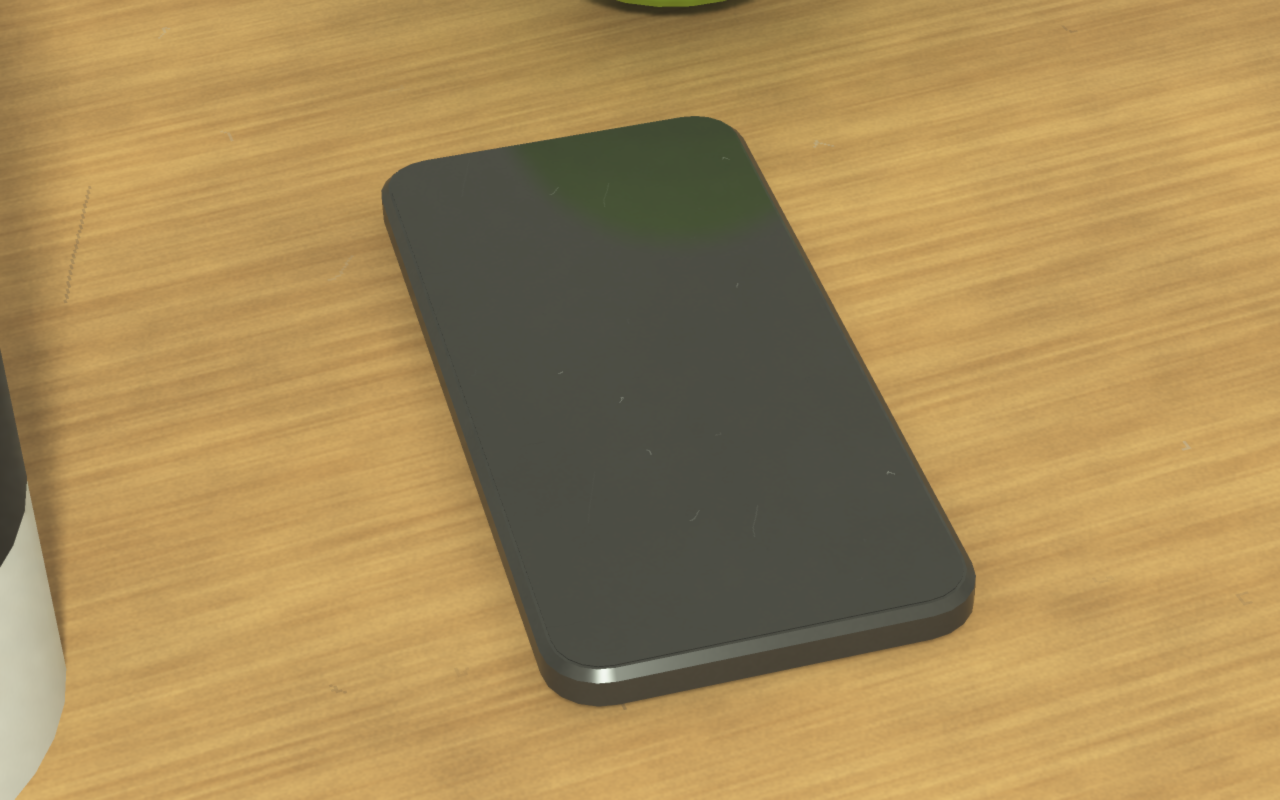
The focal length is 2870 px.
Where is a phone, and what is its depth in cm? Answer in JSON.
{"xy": [666, 414], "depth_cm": 49.0}
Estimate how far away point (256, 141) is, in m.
0.57
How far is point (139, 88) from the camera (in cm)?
59.0
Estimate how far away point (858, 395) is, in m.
0.49
